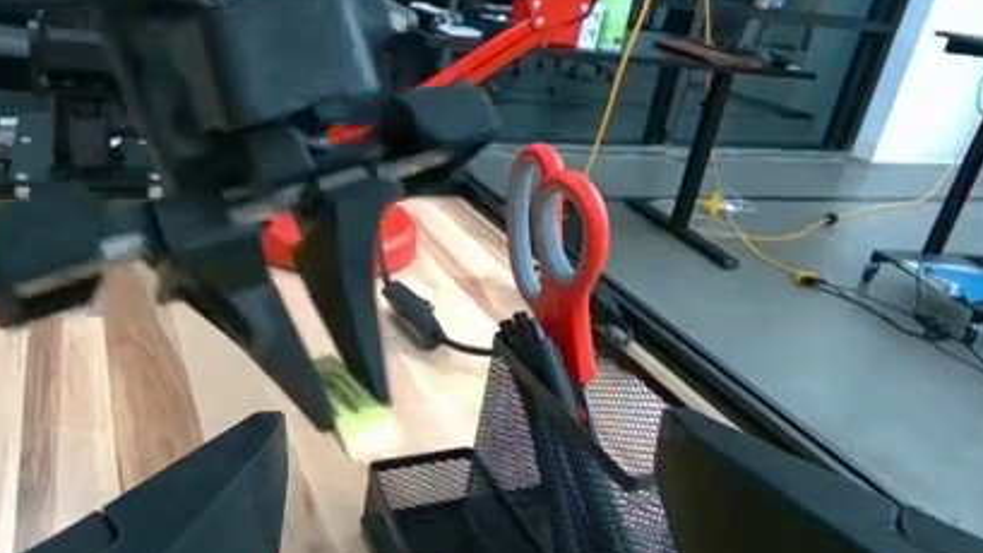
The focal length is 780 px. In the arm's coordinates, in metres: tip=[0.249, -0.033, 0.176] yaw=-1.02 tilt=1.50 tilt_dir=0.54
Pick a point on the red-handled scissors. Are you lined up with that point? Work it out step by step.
Red-handled scissors: at (553, 282)
Where the gripper would land if lowered vertically: below the image
Error right in the image ~ 0.060 m
Error up in the image ~ 0.230 m
Image right, in the arm's axes = (cos(yaw), sin(yaw)) = (cos(-1.02), sin(-1.02)) = (0.523, -0.852)
Image up, in the arm's axes = (-sin(yaw), cos(yaw)) = (0.852, 0.523)
Move = error right * image right + error up * image up = 0.060 * (0.523, -0.852) + 0.230 * (0.852, 0.523) = (0.227, 0.069) m
Goal = tip + move = (0.249, -0.033) + (0.227, 0.069) = (0.476, 0.036) m
Length of the move = sqrt(0.227**2 + 0.069**2) = 0.237 m
Lined up (within 0.02 m)? 0.237 >= 0.02, so no
